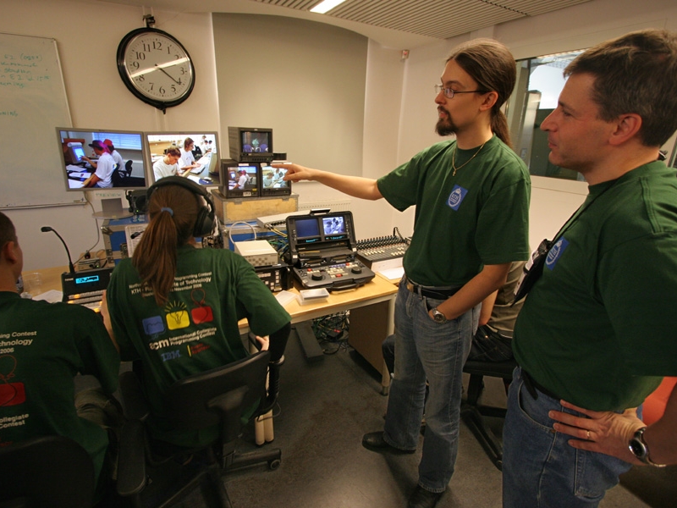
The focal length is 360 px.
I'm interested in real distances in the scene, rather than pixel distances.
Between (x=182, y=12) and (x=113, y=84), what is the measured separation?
0.88 metres

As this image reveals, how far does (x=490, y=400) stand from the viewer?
2.29 meters

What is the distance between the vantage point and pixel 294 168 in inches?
73.7

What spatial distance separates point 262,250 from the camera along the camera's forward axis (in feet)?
6.33

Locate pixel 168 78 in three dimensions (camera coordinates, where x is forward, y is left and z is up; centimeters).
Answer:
(326, 153, 159)

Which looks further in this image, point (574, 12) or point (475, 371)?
point (574, 12)

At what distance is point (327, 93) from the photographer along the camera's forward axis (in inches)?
160

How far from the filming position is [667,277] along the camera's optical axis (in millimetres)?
569

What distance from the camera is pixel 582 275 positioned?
727 mm

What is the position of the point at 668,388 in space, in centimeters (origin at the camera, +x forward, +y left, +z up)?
(184, -172, -70)

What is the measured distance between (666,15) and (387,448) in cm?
318

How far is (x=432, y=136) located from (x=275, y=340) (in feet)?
11.4

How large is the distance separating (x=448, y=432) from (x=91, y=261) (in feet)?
6.60

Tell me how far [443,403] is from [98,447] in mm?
1204

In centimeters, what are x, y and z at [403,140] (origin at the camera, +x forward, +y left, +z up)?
(462, -84, 147)

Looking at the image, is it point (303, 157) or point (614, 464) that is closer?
point (614, 464)

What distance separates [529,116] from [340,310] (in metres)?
2.61

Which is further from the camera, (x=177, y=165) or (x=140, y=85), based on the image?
(x=140, y=85)

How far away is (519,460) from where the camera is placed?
0.93 metres

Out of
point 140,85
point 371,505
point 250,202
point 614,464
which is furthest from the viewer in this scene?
point 140,85

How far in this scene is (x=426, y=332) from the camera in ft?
4.55

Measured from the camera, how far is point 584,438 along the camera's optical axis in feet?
2.58

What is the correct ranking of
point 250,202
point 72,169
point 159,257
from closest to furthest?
point 159,257 < point 72,169 < point 250,202
